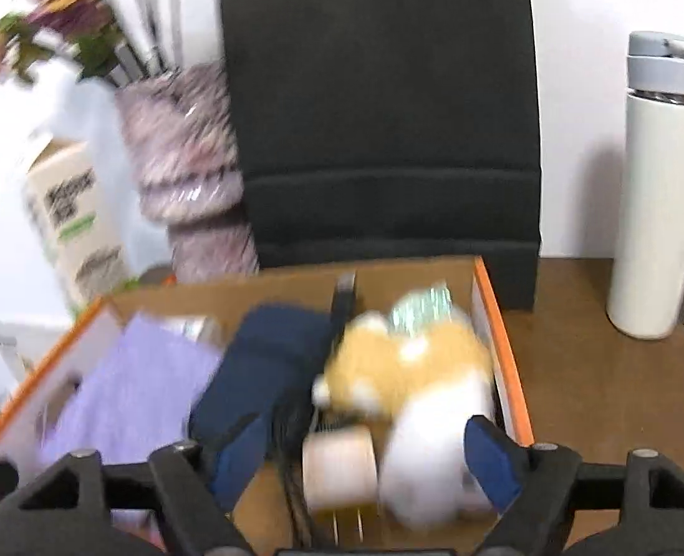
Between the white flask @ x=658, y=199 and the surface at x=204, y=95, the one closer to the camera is the white flask @ x=658, y=199.
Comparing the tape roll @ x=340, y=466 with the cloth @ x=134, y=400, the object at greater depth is the cloth.
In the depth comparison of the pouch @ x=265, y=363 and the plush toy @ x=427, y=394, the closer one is the plush toy.
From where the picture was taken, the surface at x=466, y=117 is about 32 cm away.
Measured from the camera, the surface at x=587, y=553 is 5 cm away.
